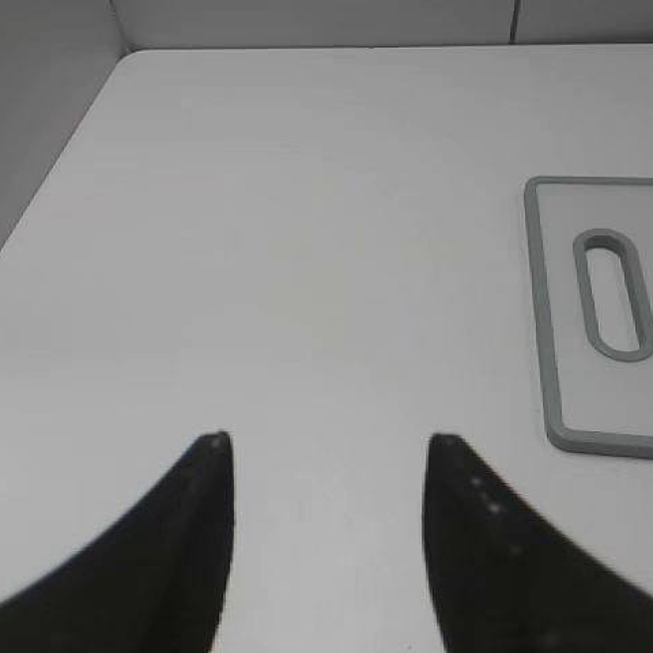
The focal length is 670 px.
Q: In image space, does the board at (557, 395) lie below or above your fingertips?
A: above
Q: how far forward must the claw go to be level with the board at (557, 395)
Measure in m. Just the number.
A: 0.236
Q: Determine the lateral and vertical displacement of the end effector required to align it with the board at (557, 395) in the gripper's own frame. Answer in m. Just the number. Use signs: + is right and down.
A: 0.133, 0.107
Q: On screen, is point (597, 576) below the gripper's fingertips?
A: yes
